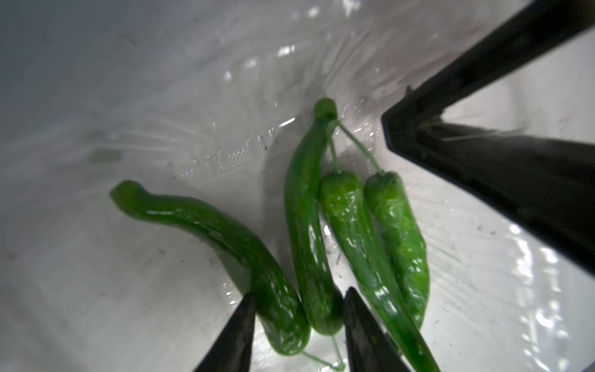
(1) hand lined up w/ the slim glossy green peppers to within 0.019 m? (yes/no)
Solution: no
